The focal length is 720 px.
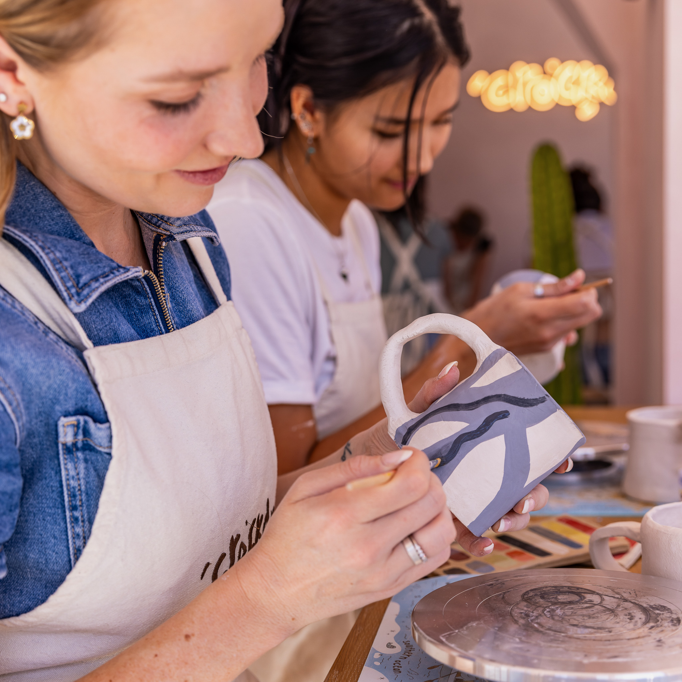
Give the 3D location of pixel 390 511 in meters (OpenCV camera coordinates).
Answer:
(0.04, 0.14, 0.58)

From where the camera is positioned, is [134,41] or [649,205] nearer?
[134,41]

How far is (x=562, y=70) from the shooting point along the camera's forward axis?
17.5ft

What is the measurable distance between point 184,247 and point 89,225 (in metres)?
0.19

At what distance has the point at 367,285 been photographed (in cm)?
170

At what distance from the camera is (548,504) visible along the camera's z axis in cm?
121

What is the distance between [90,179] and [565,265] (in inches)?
106

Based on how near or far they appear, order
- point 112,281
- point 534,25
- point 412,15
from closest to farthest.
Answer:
point 112,281
point 412,15
point 534,25

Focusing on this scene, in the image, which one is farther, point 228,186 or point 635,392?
point 635,392

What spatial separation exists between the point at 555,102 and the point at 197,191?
6065mm

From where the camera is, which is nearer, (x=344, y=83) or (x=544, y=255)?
(x=344, y=83)

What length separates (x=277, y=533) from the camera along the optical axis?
612 mm

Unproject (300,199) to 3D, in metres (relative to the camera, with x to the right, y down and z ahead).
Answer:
(-0.09, -0.30, 1.54)

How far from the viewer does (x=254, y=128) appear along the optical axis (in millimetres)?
682

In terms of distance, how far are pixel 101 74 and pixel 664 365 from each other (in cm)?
198

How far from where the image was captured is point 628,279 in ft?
10.5

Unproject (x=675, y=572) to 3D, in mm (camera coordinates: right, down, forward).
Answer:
(339, 235, 731)

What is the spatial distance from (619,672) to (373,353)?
3.47ft

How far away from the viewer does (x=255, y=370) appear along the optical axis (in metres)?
0.96

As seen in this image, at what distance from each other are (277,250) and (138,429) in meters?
0.68

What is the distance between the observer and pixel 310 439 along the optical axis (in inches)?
51.1

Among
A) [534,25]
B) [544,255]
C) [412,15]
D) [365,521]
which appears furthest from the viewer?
[534,25]

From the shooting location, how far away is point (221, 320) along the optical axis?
2.98 ft
